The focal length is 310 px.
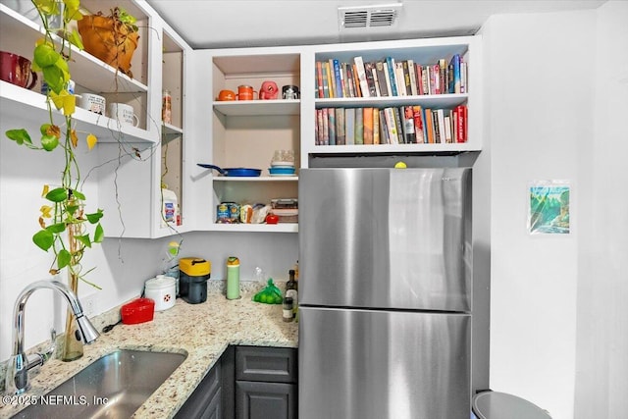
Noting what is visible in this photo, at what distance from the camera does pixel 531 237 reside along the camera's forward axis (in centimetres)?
153

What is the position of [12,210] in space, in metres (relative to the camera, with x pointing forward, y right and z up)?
(1.07, -1.04, 0.00)

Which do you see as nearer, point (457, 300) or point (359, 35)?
point (457, 300)

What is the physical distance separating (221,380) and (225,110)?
145 cm

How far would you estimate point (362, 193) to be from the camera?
1283 millimetres

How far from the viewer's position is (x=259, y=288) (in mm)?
2002

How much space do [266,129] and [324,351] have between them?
1367 mm

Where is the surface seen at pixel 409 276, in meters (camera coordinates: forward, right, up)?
(1.26, 0.39, -0.27)

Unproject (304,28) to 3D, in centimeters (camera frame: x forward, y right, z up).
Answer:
(164, -5, 95)

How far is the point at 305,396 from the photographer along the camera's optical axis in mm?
1304

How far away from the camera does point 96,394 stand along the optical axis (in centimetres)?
119

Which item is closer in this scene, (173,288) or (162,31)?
(162,31)

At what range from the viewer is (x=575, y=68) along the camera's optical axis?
4.97 ft

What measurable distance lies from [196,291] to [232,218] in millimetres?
468

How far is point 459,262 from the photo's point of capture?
4.09ft

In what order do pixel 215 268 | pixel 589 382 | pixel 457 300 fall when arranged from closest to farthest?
pixel 457 300 → pixel 589 382 → pixel 215 268

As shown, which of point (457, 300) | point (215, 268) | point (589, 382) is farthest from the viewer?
point (215, 268)

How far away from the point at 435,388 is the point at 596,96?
1.56 m

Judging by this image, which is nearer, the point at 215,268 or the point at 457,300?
the point at 457,300

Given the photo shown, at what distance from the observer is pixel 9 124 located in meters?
1.05

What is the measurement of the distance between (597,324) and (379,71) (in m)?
1.67

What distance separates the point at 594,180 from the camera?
151 centimetres

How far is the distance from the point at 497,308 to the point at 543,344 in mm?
279
